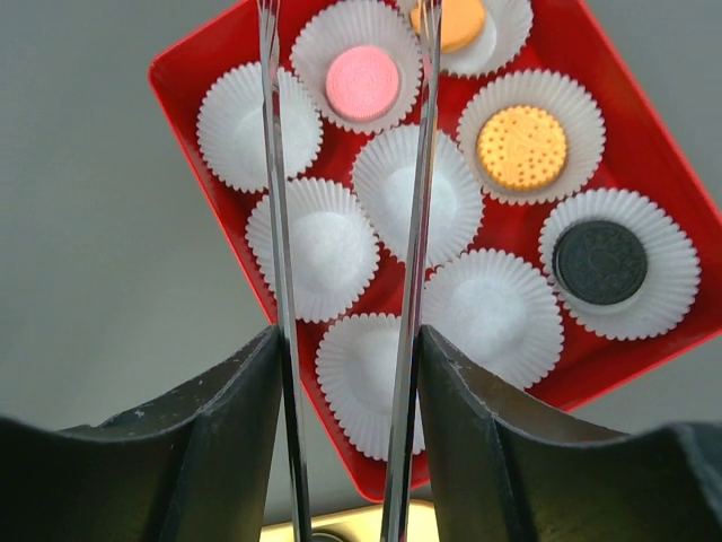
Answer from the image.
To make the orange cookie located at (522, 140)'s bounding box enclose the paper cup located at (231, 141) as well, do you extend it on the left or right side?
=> Left
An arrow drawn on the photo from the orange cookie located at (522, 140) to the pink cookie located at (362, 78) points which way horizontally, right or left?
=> Left
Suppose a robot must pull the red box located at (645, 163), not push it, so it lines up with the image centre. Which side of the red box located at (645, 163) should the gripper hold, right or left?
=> Left
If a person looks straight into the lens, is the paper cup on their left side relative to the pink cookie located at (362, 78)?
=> No
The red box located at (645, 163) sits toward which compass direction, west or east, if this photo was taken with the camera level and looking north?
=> East
